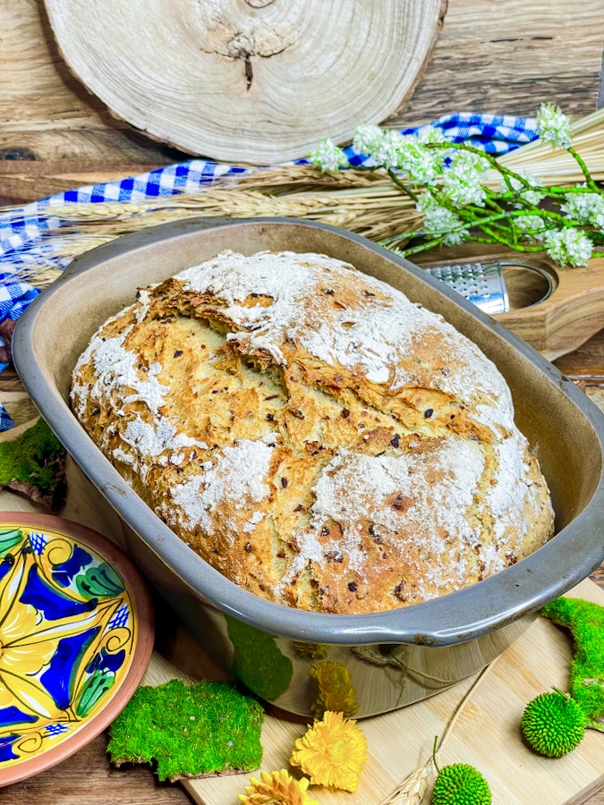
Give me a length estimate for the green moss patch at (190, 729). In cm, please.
7.3 cm
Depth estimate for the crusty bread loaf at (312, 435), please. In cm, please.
59.6 cm
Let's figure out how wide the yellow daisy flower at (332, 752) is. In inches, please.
1.4 in
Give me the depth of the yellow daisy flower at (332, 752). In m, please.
0.556 m
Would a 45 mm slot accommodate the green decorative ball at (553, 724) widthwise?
Yes
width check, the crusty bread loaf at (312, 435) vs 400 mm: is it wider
No
